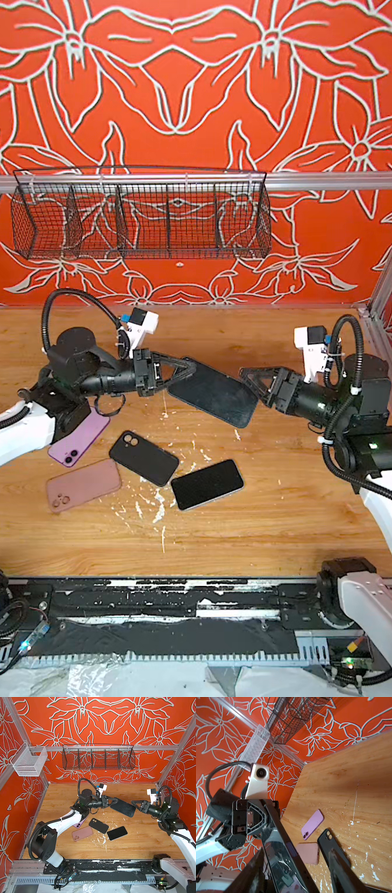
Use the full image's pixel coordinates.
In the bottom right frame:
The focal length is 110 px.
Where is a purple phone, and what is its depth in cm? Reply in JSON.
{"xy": [312, 823], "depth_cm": 52.9}
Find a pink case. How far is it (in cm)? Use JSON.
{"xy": [308, 854], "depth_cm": 46.2}
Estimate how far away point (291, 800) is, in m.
0.86
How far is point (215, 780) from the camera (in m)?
0.69
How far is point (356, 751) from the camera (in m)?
0.53
